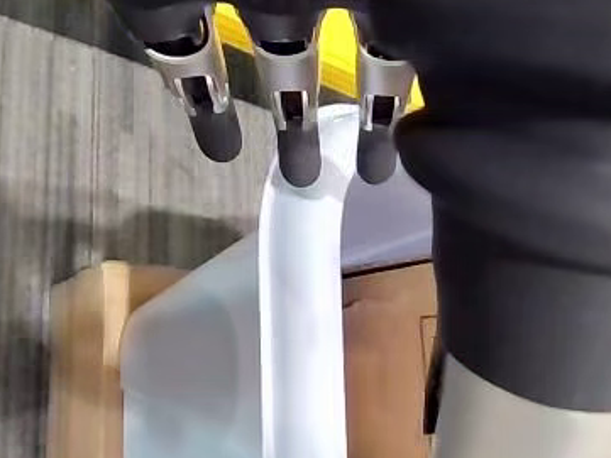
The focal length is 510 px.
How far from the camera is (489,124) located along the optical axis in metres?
0.064

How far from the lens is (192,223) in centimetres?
69.0

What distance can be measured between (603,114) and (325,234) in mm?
167

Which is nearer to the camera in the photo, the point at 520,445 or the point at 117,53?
the point at 520,445

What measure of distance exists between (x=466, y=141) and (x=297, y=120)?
105 mm

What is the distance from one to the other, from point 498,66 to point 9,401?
61.9 centimetres

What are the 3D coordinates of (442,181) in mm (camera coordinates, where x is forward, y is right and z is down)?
(69, 19, -7)

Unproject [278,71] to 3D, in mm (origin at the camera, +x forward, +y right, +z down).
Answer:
(146, -7, -43)

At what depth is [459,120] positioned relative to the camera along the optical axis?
0.066 m

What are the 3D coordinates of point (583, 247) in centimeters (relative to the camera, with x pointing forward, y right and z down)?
(6.1, 3.6, 0.2)

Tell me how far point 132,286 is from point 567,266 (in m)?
0.471

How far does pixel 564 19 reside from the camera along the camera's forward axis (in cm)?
5.3

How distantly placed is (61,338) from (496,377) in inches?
23.16

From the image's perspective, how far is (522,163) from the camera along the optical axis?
0.062m

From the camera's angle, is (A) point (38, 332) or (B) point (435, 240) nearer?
(B) point (435, 240)

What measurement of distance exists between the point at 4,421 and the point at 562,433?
60.0 cm

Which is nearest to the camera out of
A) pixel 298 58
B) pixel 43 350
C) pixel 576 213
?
pixel 576 213

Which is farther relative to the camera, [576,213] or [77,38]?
[77,38]

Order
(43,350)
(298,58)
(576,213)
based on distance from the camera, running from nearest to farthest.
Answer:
1. (576,213)
2. (298,58)
3. (43,350)

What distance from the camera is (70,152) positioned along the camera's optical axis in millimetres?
634

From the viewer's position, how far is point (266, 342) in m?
0.211

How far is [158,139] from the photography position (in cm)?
68.9

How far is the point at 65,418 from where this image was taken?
0.566 meters
